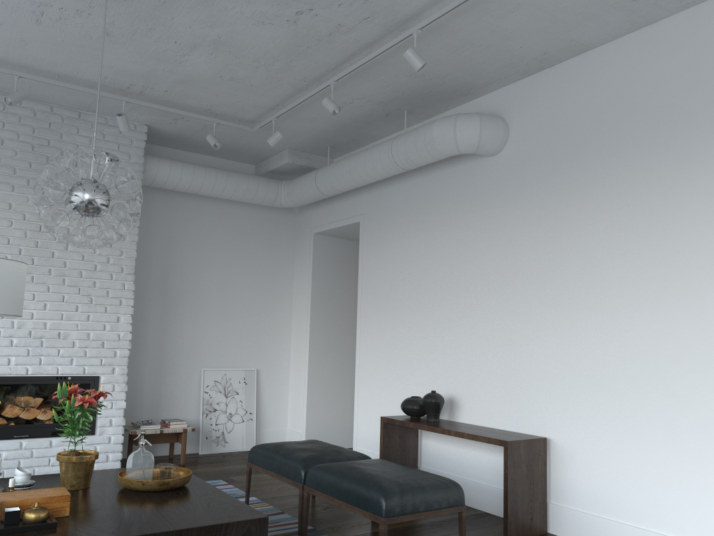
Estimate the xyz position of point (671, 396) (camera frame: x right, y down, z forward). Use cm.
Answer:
(179, 73, 352)

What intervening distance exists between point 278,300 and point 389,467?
3811 mm

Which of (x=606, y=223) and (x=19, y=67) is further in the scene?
(x=19, y=67)

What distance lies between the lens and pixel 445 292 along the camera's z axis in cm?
516

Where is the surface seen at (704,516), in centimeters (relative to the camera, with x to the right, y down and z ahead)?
(186, 133, 331)

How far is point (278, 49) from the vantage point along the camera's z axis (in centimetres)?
433

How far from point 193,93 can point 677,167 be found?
3687 mm

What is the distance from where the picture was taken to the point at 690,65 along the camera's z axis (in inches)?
142

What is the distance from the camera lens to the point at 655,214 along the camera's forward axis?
3.70 meters

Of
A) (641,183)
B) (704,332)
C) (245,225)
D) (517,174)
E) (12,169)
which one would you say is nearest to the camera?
(704,332)

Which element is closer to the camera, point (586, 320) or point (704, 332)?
point (704, 332)

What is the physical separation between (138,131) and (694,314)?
4916 mm

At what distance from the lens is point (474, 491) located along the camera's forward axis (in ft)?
15.3

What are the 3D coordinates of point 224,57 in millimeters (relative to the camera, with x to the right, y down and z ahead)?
(-956, -1521, 4473)

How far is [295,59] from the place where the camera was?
14.7 ft

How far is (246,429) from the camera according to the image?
267 inches

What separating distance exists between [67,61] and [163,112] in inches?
42.4

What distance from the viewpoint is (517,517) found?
392 centimetres

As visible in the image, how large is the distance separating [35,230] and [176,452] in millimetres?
2646

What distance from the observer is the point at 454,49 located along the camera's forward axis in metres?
4.24

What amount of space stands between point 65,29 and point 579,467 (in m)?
4.43

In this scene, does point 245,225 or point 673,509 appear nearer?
point 673,509

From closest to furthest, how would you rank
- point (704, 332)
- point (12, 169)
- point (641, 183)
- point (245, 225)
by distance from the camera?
1. point (704, 332)
2. point (641, 183)
3. point (12, 169)
4. point (245, 225)
